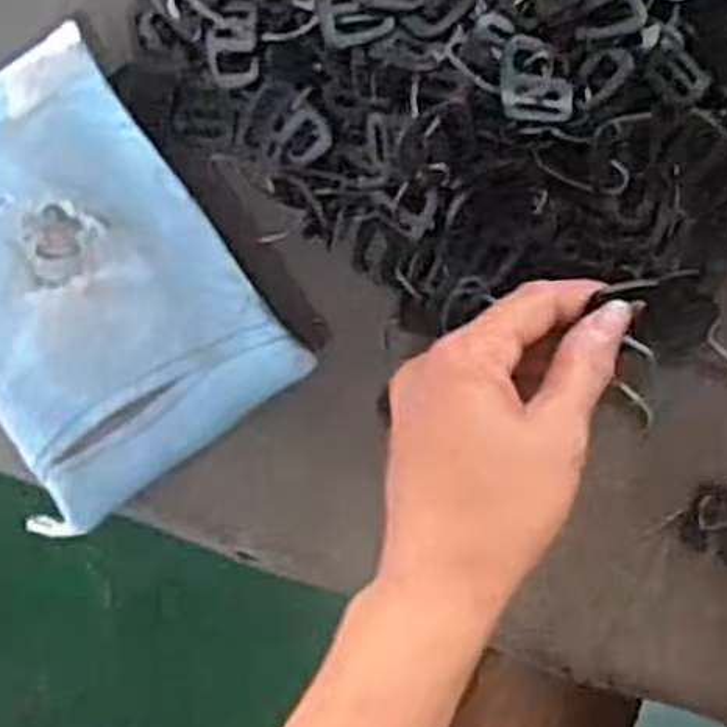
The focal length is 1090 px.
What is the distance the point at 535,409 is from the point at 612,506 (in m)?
0.107

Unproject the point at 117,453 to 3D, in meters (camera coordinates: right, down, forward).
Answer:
(-0.093, 0.034, 0.446)

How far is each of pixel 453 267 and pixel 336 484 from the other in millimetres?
112

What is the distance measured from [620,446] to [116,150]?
0.225 metres

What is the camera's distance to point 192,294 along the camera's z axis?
1.409ft

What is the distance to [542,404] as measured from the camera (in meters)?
0.344

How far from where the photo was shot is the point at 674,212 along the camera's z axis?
0.398 metres

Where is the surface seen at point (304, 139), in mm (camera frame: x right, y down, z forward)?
(-21, -85, 420)

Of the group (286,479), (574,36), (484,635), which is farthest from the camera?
(286,479)

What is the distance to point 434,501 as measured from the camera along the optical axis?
1.075 feet

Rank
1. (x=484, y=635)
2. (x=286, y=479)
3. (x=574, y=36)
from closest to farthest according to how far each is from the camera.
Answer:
(x=484, y=635) → (x=574, y=36) → (x=286, y=479)

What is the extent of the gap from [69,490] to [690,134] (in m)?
0.278

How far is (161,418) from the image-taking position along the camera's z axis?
1.435 ft

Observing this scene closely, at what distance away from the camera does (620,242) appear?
0.399 meters

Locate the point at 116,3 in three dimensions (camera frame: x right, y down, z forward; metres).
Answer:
(-0.097, -0.143, 0.448)

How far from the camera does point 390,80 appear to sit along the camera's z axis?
38.7 cm

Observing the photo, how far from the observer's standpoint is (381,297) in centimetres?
44.4

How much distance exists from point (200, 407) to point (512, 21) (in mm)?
187

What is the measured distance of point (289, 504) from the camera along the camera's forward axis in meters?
0.474

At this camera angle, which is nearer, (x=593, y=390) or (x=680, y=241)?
(x=593, y=390)

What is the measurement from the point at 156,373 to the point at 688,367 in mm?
204

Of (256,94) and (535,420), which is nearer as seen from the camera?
(535,420)

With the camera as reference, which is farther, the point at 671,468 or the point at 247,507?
the point at 247,507
